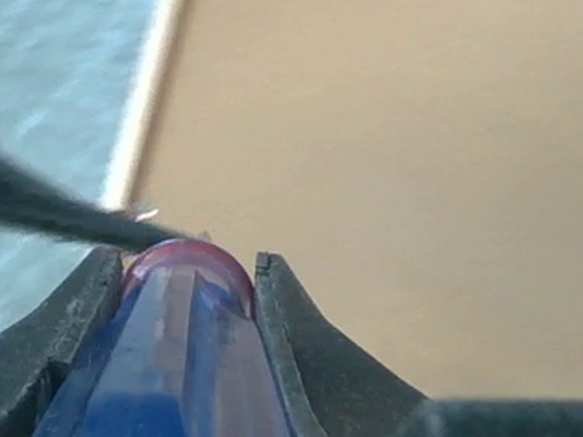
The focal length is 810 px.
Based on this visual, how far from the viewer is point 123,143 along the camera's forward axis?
1.555ft

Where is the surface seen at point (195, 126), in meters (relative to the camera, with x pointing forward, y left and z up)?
(0.459, 0.056, 0.053)

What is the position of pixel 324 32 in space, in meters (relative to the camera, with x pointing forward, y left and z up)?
(0.424, -0.017, 0.099)

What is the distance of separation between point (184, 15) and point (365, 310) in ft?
0.767

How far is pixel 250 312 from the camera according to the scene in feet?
0.363

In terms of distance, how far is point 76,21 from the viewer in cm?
55.7

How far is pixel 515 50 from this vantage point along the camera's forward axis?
359 mm

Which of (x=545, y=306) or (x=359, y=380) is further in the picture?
(x=545, y=306)

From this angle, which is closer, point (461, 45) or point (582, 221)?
point (582, 221)

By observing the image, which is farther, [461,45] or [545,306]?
[461,45]

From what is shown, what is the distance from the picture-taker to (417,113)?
14.88 inches

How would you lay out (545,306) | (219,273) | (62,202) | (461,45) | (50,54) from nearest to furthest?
1. (219,273)
2. (62,202)
3. (545,306)
4. (461,45)
5. (50,54)

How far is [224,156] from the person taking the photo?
0.438 m

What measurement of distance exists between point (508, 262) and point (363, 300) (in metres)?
0.067

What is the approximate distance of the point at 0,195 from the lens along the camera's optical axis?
0.160 metres

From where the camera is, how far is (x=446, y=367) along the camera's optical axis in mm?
342

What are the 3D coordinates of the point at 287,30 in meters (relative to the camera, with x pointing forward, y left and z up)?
(0.441, 0.003, 0.104)

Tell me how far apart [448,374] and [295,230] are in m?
0.103

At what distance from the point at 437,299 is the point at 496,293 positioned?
0.026m

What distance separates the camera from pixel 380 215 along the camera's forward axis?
1.232 ft

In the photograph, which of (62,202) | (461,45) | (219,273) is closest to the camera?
(219,273)

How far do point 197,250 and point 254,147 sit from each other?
291 millimetres

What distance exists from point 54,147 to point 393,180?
264 millimetres
